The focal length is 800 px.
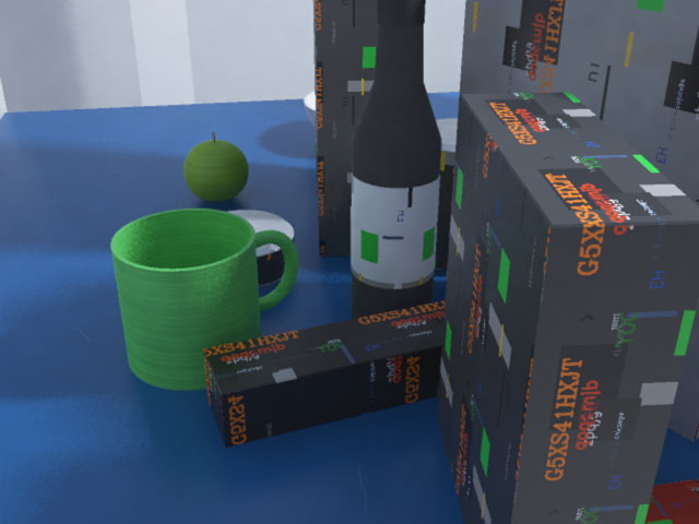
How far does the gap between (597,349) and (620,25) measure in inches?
8.71

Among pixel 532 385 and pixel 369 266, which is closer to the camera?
pixel 532 385

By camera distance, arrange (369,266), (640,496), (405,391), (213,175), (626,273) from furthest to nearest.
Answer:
(213,175) → (369,266) → (405,391) → (640,496) → (626,273)

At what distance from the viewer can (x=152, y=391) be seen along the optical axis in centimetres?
51.3

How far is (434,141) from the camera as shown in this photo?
0.515 meters

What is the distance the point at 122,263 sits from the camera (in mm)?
485

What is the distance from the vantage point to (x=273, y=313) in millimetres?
598

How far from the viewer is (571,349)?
283mm

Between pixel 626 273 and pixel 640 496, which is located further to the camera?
pixel 640 496

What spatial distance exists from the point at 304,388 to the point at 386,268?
116mm

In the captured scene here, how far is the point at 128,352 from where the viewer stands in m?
0.528

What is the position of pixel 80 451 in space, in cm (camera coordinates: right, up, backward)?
(-15.6, -11.0, -46.3)

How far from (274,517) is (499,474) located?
0.138m

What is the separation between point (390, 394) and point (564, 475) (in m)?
0.191

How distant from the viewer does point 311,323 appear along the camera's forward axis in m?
0.586

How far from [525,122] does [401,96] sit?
159mm

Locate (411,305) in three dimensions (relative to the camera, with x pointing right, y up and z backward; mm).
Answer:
(43, -30, -560)

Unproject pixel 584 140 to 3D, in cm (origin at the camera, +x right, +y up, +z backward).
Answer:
(9.8, 5.1, -33.3)

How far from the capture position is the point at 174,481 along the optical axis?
1.447 feet

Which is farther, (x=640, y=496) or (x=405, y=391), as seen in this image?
(x=405, y=391)

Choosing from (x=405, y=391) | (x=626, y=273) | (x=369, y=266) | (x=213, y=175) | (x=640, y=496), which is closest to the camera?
(x=626, y=273)

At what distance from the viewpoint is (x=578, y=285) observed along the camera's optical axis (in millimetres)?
270

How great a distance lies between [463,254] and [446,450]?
13.0cm
